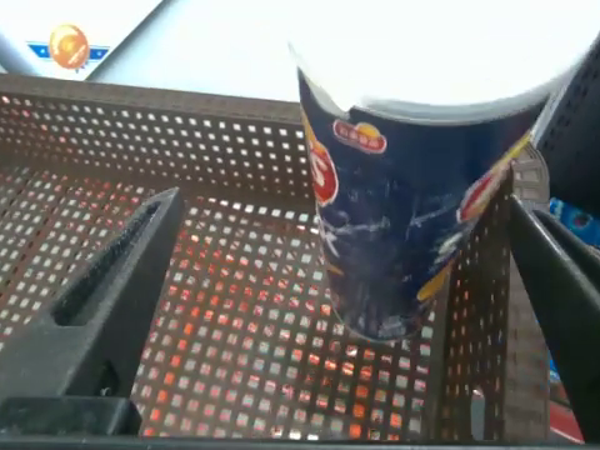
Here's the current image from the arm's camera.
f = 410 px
**Question:** Please compare the spot at pixel (23, 98) and the spot at pixel (569, 271) and say which is nearer to the camera. Tell me briefly.
**Answer:** The spot at pixel (569, 271) is the nearer one.

**Question:** does the camera sit more than 200 millimeters from the spot at pixel (45, 153)
Return a boolean.
**Answer:** True

**Question:** Determine the distance from the spot at pixel (550, 229) to the spot at pixel (83, 134). Tell me briefly.
**Answer:** The distance is about 337 millimeters.

